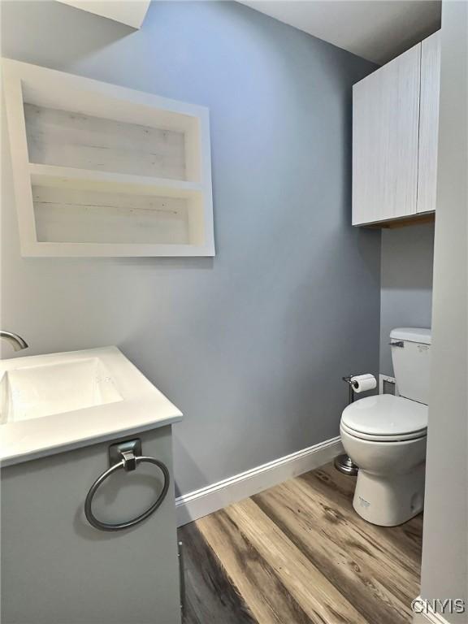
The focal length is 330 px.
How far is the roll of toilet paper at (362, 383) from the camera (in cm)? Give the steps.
Opposite edges: (351, 386), (376, 380)
Real span ≈ 14.7 cm
Apparent span = √((376 - 351)² + (386 - 380)²) = 26 px
Depth = focal length · real span / apparent span = 330 · 14.7 / 26 = 186.6 cm
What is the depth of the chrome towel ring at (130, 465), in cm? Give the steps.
Opposite edges: (151, 456), (104, 531)
Real span ≈ 17.4 cm
Apparent span = √((151 - 104)² + (531 - 456)²) = 89 px
Depth = focal length · real span / apparent span = 330 · 17.4 / 89 = 64.5 cm
